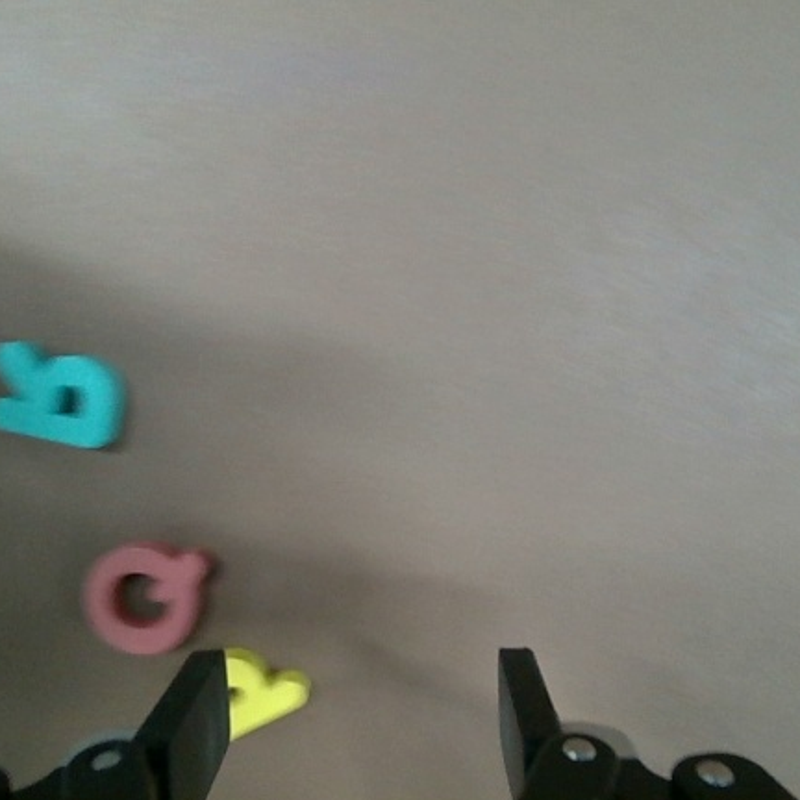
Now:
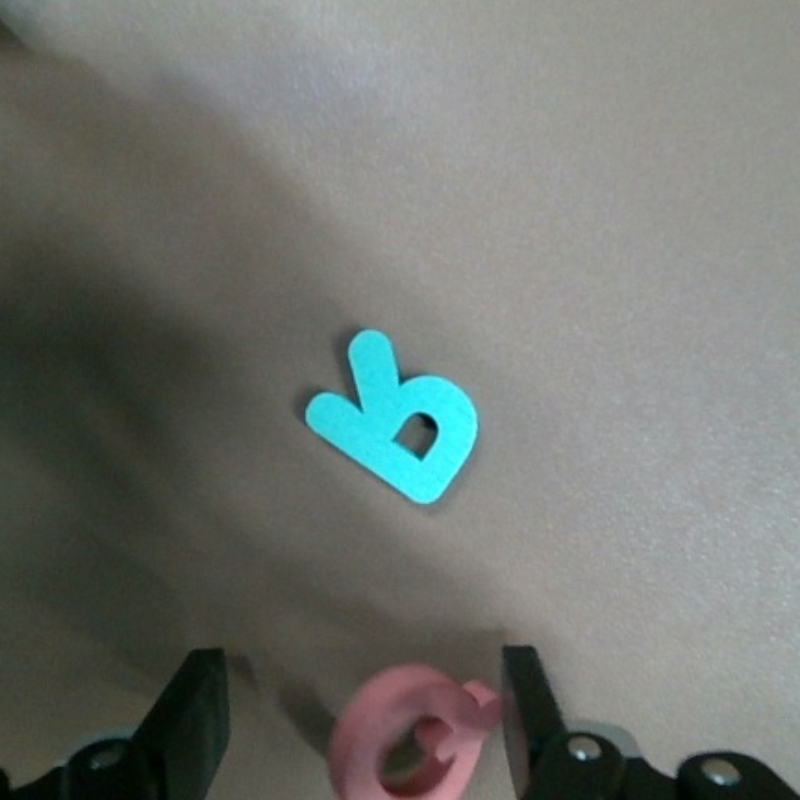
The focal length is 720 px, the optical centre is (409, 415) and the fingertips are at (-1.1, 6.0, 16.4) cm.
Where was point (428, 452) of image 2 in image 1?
[83, 411]
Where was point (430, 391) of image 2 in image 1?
[67, 369]
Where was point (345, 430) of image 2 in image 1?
[15, 418]
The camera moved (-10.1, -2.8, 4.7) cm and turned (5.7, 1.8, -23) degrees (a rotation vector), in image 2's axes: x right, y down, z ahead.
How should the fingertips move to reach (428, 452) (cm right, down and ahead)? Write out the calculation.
In image 1: (83, 411)
Lens distortion: small
Corrected for the turn = (83, 411) rotated by (-5.7, -1.8, 23) degrees = (71, 348)
Parallax in x = 71 - 428 = -357 px
Pixels from centre = 71 - 409 = -338 px
Depth = (focal length * move right - pixels from centre * move ahead) / parallax = (720 * (-10.1) - (-338) * 4.7) / (-357) = (-7272 - (-1588.6)) / (-357) = -5683.4 / (-357) = 15.9 cm
Right of the camera = (x - centre x) * depth / focal length = (428 - 409) * 15.9 / 720 = 0.4 cm
Down from the camera = (y - centre y) * depth / focal length = (452 - 415) * 15.9 / 720 = 0.8 cm
Offset = (right, down, depth) - fingertips = (0.4, 0.8, 15.9) - (-1.1, 6.0, 16.4) = (1.5, -5.2, -0.5) cm
Is that point where the fingertips would close? no
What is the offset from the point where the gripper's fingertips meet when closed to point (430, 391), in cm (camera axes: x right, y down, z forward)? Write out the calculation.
In image 1: (67, 369)
Lens distortion: small
Corrected for the turn = (67, 369) rotated by (-5.7, -1.8, 23) degrees = (75, 304)
Parallax in x = 75 - 430 = -355 px
Pixels from centre = 75 - 409 = -334 px
Depth = (focal length * move right - pixels from centre * move ahead) / parallax = (720 * (-10.1) - (-334) * 4.7) / (-355) = (-7272 - (-1569.8)) / (-355) = -5702.2 / (-355) = 16.1 cm
Right of the camera = (x - centre x) * depth / focal length = (430 - 409) * 16.1 / 720 = 0.5 cm
Down from the camera = (y - centre y) * depth / focal length = (391 - 415) * 16.1 / 720 = -0.5 cm
Offset = (right, down, depth) - fingertips = (0.5, -0.5, 16.1) - (-1.1, 6.0, 16.4) = (1.6, -6.5, -0.3) cm
Is that point where the fingertips would close? no
